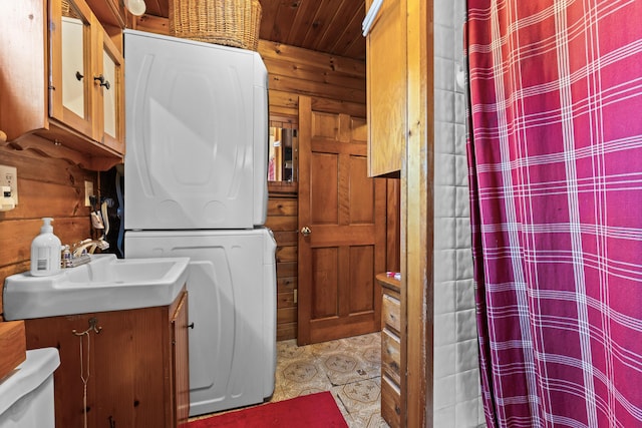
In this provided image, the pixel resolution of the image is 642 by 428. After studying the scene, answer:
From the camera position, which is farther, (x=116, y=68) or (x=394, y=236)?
(x=394, y=236)

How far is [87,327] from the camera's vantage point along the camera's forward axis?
2.97ft

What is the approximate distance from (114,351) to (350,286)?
1.90 meters

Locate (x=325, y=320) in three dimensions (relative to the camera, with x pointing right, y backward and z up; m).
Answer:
(0.04, -2.46, -0.94)

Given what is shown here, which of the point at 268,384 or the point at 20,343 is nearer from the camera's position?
the point at 20,343

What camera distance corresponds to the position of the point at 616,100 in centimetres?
55

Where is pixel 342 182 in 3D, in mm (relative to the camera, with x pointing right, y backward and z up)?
(196, -2521, 283)

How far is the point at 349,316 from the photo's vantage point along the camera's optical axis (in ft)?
8.38

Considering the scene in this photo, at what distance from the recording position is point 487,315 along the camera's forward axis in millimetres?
821

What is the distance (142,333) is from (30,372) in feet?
1.10

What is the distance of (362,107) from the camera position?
2623mm

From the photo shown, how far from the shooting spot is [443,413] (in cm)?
87

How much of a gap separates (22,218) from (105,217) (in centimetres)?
51

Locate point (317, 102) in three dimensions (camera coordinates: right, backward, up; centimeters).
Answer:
(-3, -246, 99)

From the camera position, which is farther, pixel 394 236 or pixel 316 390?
pixel 394 236

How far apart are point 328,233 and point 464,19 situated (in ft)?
5.99

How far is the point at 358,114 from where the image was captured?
2.61 meters

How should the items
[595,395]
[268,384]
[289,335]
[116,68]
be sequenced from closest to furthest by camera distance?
[595,395] < [116,68] < [268,384] < [289,335]

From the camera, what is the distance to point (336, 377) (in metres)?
1.92

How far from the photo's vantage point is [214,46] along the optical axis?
1.52 metres

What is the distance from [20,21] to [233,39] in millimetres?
985

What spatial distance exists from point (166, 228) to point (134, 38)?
0.98 meters

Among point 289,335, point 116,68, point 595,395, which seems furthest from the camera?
point 289,335
